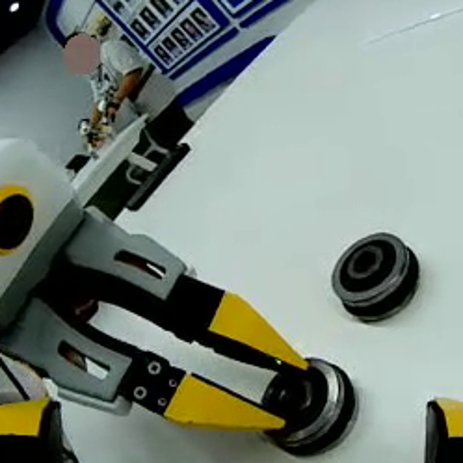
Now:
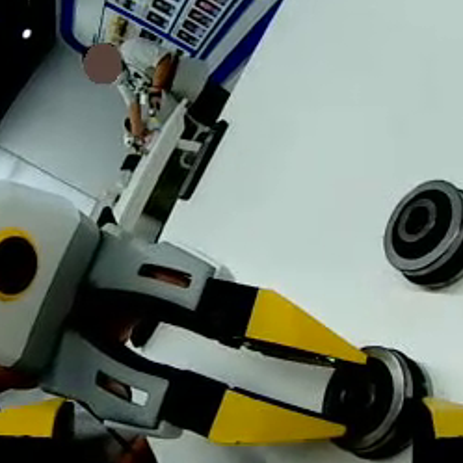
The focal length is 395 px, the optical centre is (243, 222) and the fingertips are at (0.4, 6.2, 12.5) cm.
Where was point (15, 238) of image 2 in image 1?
[21, 197]
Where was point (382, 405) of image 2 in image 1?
[316, 408]
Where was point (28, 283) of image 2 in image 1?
[19, 242]
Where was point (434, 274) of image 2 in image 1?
[369, 308]
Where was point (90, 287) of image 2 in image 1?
[64, 260]
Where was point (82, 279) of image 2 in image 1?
[59, 252]
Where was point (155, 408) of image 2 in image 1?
[115, 382]
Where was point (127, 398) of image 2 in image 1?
[87, 370]
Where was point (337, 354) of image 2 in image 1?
[285, 358]
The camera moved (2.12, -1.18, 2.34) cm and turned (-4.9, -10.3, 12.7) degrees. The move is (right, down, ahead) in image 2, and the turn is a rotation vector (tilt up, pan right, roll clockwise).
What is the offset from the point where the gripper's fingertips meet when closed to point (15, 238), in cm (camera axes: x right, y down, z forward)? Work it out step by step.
Match in image 1: (21, 197)
Lens distortion: significant, but it mostly cancels in the depth
With the camera's turn undone = (21, 197) rotated by (4.9, 10.3, -12.7) degrees = (102, 205)
Parallax in x = 102 - 15 = 87 px
Pixels from centre = 102 - 243 = -141 px
Depth = (focal length * move right - pixels from centre * move ahead) / parallax = (395 * 2.12 - (-141) * 2.34) / 87 = (837.4 - (-329.94)) / 87 = 1167.34 / 87 = 13.4 cm
Right of the camera ≈ -8.8 cm
Down from the camera ≈ 0.6 cm
From the fingertips = (right, down, depth) - fingertips = (-8.8, 0.6, 13.4) - (0.4, 6.2, 12.5) = (-9.2, -5.6, 0.9) cm
Between the fingers? no
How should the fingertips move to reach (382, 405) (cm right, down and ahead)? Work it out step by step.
Match in image 1: (316, 408)
Lens distortion: too large to triangulate
Depth ≈ 11.7 cm
Right of the camera ≈ 4.7 cm
Down from the camera ≈ 6.2 cm
From the fingertips = (right, down, depth) - fingertips = (4.7, 6.2, 11.7) - (0.4, 6.2, 12.5) = (4.3, 0.0, -0.8) cm
Between the fingers? maybe
